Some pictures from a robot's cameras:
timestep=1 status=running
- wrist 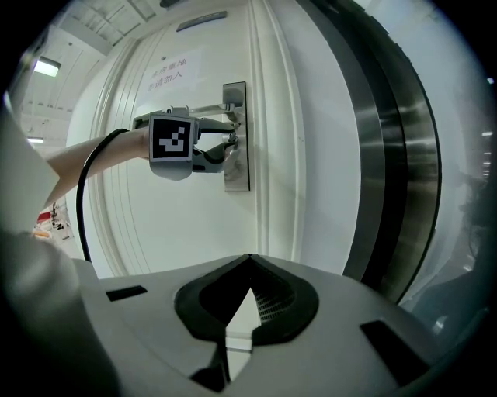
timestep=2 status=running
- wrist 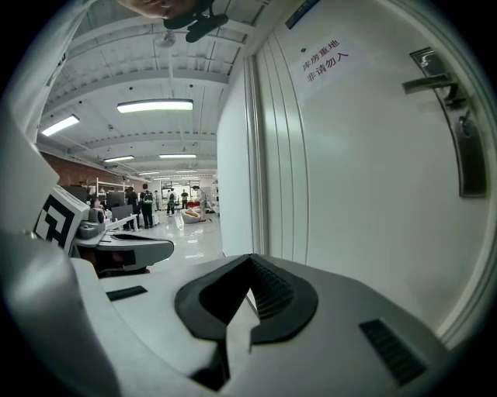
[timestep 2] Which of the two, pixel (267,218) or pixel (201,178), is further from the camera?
pixel (201,178)
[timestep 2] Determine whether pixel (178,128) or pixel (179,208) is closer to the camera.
pixel (178,128)
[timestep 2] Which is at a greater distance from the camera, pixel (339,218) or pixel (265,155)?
pixel (265,155)
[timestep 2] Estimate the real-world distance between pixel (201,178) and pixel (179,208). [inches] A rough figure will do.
58 in
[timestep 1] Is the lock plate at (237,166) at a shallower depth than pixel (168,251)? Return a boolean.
true
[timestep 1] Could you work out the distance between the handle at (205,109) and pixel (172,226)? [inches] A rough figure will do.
14 in
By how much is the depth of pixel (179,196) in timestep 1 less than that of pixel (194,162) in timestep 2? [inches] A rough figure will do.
132 in
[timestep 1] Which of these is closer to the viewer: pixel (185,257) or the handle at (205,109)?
the handle at (205,109)
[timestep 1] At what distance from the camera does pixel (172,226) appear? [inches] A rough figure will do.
14 in
